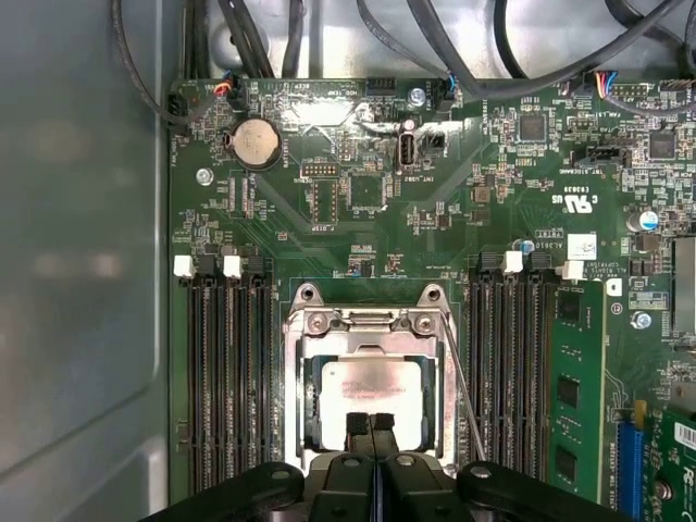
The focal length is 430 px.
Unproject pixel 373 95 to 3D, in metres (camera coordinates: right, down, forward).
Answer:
(0.013, -0.076, 0.191)

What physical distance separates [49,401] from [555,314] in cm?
18.4

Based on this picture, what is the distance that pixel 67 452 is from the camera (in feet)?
0.423

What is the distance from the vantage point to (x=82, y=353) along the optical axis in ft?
0.444

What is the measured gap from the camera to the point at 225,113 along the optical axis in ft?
0.631

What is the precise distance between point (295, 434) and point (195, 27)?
196 mm

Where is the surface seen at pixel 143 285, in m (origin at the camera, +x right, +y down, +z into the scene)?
(-0.083, 0.008, 0.176)

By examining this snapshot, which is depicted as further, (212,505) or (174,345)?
(174,345)

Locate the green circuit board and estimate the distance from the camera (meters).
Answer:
(359, 197), 0.192 meters

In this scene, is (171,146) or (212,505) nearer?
(212,505)

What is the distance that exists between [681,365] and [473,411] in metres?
0.095

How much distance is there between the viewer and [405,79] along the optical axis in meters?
0.191

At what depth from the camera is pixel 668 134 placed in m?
0.190

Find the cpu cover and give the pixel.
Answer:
(371, 322)

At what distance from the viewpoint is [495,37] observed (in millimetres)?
198

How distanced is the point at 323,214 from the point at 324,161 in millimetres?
24

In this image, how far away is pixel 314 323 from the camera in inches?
7.34

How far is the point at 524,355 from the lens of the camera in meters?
0.188
